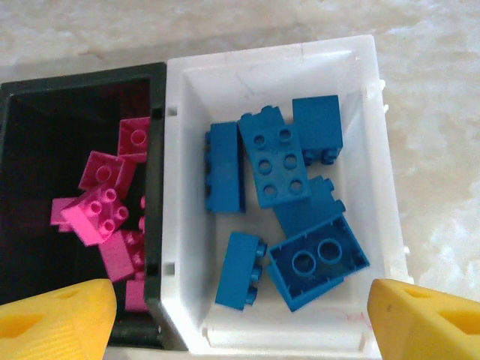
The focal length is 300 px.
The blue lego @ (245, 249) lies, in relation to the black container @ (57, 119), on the right side of it in the image.
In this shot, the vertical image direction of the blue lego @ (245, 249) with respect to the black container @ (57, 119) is down.
